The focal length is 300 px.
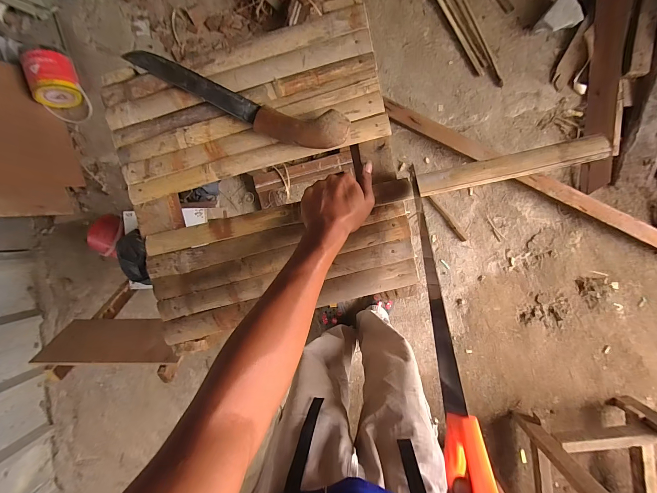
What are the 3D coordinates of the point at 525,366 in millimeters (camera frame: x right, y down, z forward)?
(787, 480, 1186)

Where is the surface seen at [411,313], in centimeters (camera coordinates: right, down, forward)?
(33.7, 27.1, 120.9)

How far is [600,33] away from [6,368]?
2.470 metres

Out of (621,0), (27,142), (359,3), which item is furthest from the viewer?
(27,142)

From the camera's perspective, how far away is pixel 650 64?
3.307 ft

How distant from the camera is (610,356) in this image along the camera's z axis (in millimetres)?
1163

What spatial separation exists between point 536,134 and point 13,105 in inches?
76.11

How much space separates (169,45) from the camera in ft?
3.793

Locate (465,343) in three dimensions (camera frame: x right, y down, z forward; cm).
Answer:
(55.2, 39.0, 119.4)

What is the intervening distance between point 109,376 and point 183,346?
1.117m

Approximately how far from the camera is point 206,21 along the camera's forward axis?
1150 millimetres

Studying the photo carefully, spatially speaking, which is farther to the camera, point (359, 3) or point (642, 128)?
point (642, 128)

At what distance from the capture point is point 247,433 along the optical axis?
23.7cm

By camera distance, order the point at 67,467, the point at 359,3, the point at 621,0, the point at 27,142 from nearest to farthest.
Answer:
the point at 359,3 → the point at 621,0 → the point at 27,142 → the point at 67,467

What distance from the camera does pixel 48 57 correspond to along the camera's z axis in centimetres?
106.8

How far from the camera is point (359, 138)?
1.426 feet

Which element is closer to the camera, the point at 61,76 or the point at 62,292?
the point at 61,76

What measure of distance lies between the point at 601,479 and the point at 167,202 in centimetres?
181.8

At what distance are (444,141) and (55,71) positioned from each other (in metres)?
1.445

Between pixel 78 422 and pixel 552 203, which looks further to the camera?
pixel 78 422

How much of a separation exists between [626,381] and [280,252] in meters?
1.515

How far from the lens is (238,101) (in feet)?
1.399

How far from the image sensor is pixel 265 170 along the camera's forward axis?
1.140 m
